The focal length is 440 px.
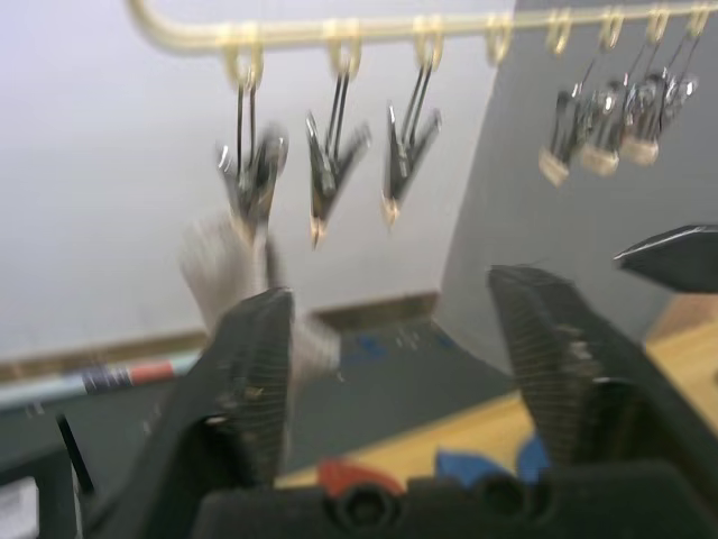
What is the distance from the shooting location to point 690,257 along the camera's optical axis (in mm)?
173

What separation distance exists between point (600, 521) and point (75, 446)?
3.052 feet

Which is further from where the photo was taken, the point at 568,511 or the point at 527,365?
the point at 527,365

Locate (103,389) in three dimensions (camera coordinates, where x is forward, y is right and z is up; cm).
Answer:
(105.0, -61.6, -29.5)

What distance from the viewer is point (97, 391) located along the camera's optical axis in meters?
1.04

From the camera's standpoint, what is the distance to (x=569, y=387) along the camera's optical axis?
0.226 feet

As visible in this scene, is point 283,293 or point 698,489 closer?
point 698,489

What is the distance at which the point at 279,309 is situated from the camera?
3.56 inches

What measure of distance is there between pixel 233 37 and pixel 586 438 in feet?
0.42

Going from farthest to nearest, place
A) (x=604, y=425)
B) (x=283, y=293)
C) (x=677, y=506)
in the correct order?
(x=283, y=293), (x=604, y=425), (x=677, y=506)

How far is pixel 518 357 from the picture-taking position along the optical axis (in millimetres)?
86

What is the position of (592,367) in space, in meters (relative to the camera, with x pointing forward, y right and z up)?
(0.067, 0.035, -0.016)

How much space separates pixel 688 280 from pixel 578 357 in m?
0.15

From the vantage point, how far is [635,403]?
0.216ft

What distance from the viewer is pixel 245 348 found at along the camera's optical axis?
0.07m

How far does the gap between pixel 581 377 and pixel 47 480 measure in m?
1.02

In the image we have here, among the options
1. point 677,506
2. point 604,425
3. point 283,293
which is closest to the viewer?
point 677,506

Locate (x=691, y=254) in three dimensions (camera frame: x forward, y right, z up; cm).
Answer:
(17.2, 12.9, 0.4)

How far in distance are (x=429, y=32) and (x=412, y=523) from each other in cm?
23.3

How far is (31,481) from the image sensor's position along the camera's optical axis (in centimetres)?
79.0

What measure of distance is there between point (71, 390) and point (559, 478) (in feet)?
4.01

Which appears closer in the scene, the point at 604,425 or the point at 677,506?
the point at 677,506

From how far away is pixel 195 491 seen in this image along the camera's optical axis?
6.7 centimetres
